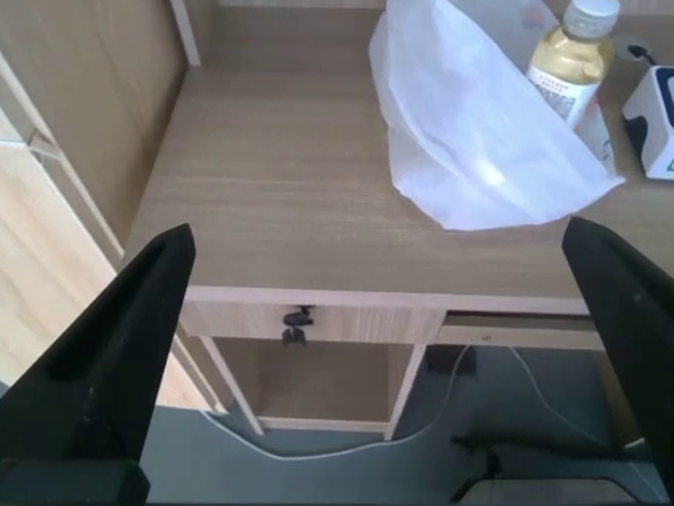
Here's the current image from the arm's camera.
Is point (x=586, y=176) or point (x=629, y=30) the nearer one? point (x=586, y=176)
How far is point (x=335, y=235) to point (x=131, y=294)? 38.5 centimeters
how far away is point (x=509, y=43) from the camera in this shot 60.0 centimeters
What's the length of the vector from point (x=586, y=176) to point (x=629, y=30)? 40.9 centimeters
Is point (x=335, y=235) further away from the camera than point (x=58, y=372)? yes
